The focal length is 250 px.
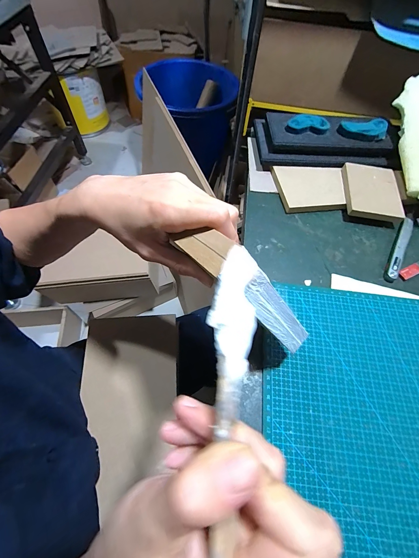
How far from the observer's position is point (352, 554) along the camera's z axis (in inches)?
8.36

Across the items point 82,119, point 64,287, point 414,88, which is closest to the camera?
point 414,88

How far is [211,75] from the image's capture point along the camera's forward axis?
1.258 metres

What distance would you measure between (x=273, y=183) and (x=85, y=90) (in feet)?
5.180

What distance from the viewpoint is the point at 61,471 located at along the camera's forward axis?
27.5cm

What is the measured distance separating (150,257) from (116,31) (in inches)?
90.82

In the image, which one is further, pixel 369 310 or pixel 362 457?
pixel 369 310

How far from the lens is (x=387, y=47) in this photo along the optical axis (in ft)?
1.756

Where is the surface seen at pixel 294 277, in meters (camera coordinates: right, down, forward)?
(0.116, -0.002, 0.346)

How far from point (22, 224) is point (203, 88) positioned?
4.484 ft

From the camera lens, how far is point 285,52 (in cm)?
55.6

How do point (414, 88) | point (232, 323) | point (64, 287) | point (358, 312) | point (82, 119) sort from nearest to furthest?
1. point (232, 323)
2. point (358, 312)
3. point (414, 88)
4. point (64, 287)
5. point (82, 119)

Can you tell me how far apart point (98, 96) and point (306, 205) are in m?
1.687

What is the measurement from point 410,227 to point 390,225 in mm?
26

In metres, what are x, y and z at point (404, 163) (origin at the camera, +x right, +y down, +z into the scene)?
(0.308, -0.183, 0.401)

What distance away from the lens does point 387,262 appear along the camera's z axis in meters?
0.358

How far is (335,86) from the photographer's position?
0.614 m

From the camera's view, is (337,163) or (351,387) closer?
(351,387)

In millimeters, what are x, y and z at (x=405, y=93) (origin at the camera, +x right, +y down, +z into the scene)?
(318, -302, 411)

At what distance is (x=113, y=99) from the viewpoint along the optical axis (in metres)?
1.769

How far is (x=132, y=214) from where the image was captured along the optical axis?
0.197 metres

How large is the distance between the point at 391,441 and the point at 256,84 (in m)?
0.733

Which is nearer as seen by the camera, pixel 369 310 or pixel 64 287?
pixel 369 310
